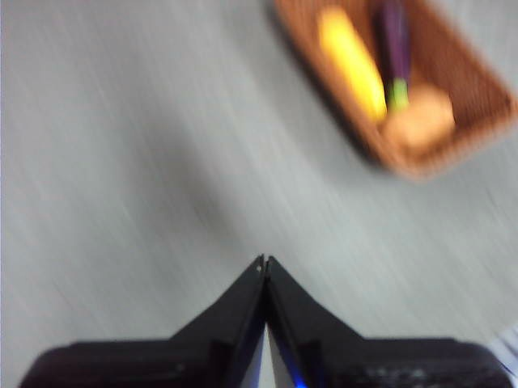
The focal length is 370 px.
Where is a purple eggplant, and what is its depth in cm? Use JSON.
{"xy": [394, 44], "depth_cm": 46.4}
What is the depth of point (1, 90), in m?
0.424
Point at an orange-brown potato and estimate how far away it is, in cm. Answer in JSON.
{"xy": [421, 121], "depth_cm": 43.3}
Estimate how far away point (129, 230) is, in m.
0.373
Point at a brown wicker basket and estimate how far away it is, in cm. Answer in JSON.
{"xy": [473, 90], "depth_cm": 43.4}
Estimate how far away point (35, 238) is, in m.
0.359
